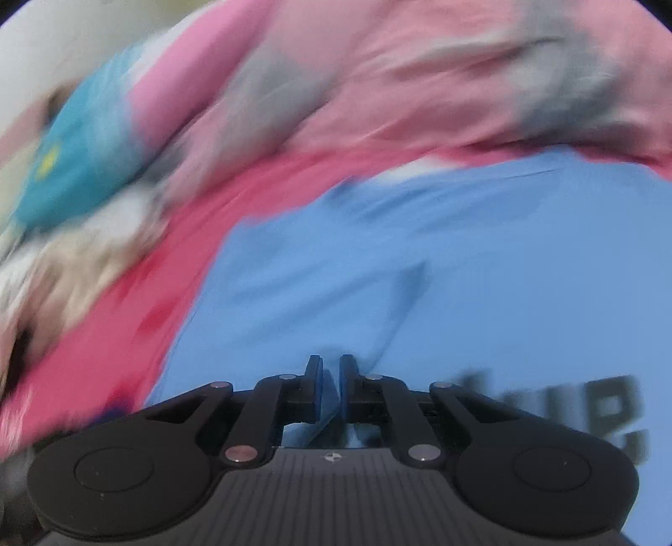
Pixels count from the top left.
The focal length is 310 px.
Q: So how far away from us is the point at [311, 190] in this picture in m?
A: 0.299
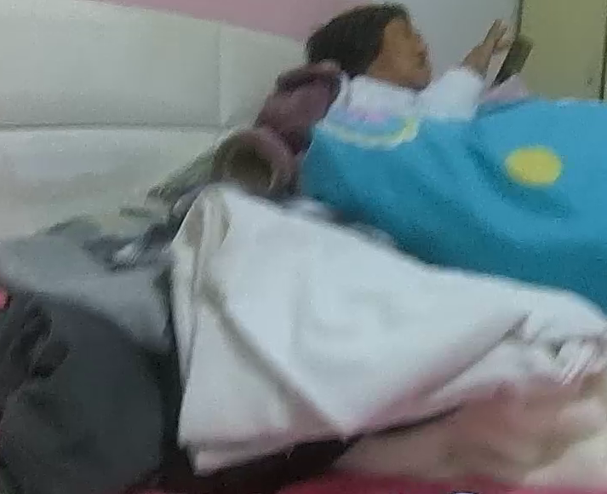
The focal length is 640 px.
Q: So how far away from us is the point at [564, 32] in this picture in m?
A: 2.099
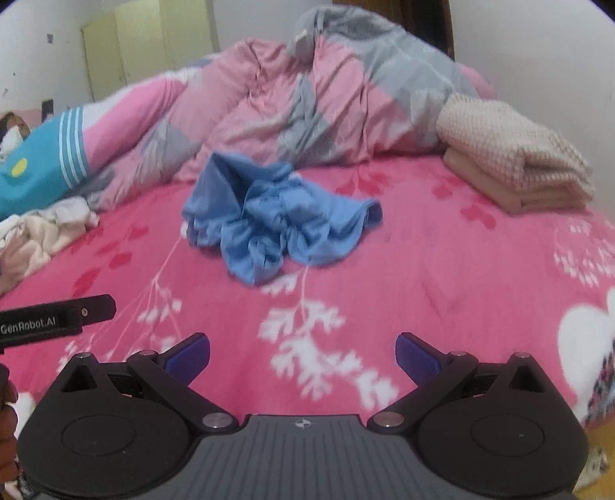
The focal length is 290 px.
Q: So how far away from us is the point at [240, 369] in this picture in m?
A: 0.219
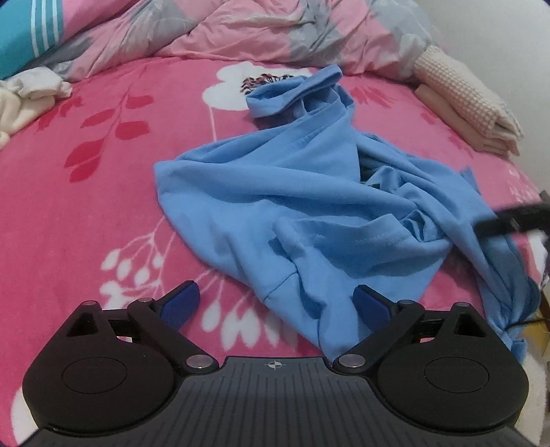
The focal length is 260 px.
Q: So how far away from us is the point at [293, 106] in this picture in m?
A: 0.258
